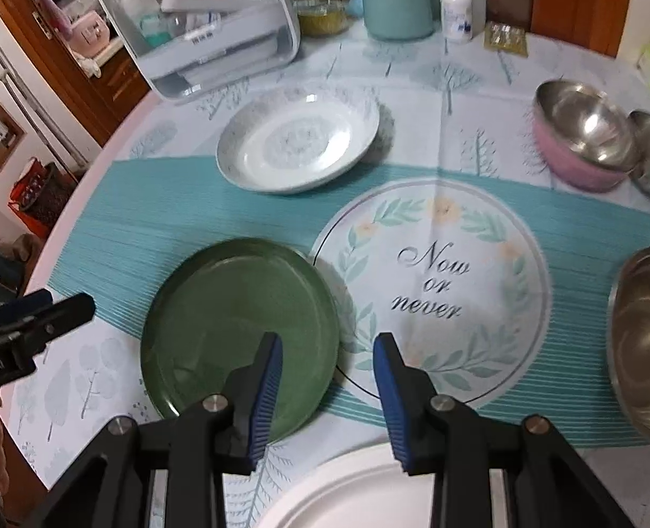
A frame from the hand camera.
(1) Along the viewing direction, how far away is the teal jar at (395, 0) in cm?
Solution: Maybe 34.8 cm.
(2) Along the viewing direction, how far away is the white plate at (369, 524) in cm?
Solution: Maybe 16.9 cm.
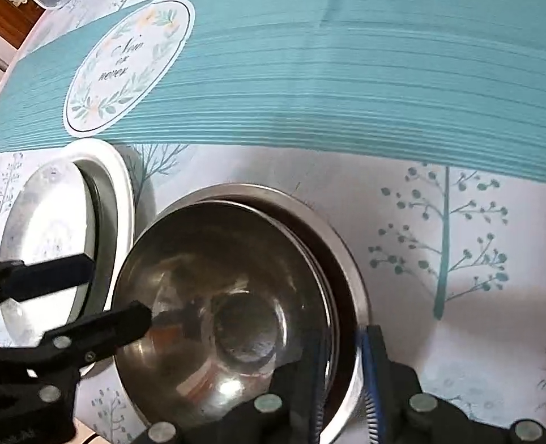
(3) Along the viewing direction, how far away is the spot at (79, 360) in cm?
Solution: Maybe 10.8 cm.
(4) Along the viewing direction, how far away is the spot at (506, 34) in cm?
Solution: Maybe 19.9 cm.
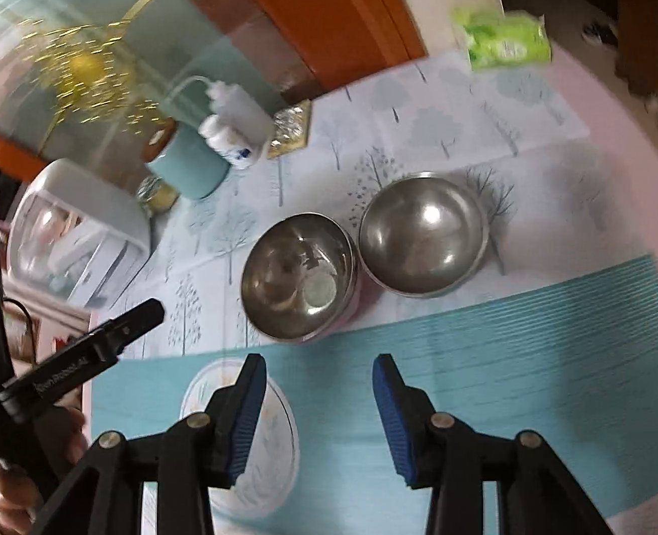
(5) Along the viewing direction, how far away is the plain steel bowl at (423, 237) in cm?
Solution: Maybe 26.0 cm.
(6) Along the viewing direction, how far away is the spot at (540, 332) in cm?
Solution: Maybe 20.9 cm.
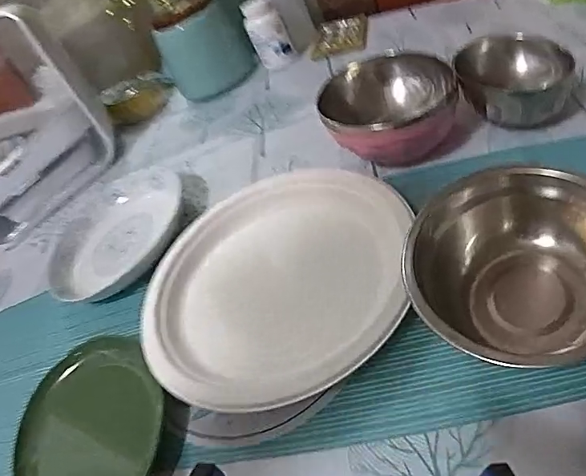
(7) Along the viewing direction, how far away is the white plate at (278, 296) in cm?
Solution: Maybe 37.1 cm.
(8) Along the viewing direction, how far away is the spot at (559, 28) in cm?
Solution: Maybe 50.5 cm.
